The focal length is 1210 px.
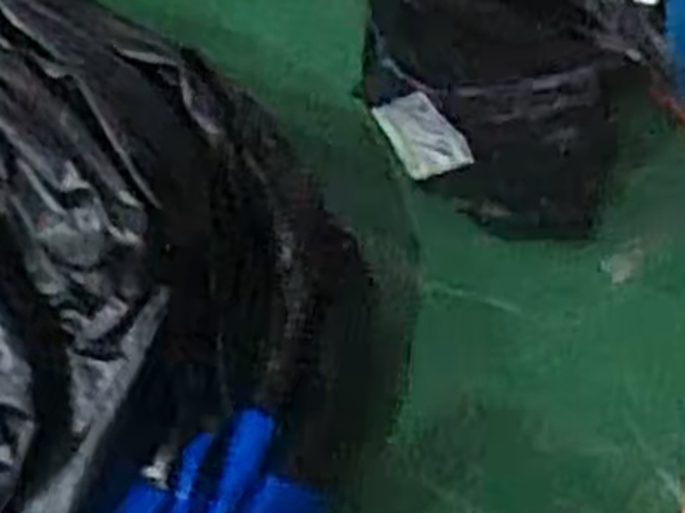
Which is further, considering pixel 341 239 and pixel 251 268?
pixel 341 239

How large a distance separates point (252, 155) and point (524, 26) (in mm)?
251

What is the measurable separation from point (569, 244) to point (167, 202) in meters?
0.493

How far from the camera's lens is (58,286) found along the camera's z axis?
866mm

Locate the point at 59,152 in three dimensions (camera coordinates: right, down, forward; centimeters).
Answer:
(-19.9, -7.4, 85.1)

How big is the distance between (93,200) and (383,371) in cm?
30.1

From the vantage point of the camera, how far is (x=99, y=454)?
82.6 centimetres

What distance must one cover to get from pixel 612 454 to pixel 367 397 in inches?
8.24

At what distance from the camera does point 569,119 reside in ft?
3.630

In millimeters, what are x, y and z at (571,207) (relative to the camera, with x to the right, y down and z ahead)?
(225, -48, 1191)

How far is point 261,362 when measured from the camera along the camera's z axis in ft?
3.010

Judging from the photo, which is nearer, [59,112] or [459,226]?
[59,112]

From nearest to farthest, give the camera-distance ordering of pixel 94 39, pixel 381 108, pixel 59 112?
pixel 59 112 < pixel 94 39 < pixel 381 108

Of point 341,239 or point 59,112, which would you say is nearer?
point 59,112

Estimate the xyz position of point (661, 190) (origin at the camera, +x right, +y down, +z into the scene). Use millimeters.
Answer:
(322, -67, 1223)

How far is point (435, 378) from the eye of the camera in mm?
1026

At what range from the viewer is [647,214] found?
1.226 meters

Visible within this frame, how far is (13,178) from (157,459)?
0.729 ft

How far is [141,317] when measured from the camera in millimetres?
849

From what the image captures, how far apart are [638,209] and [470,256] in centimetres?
18.1

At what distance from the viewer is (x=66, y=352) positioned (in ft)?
2.703

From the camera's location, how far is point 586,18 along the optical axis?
1020 mm

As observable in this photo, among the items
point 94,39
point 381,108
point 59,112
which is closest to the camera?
point 59,112
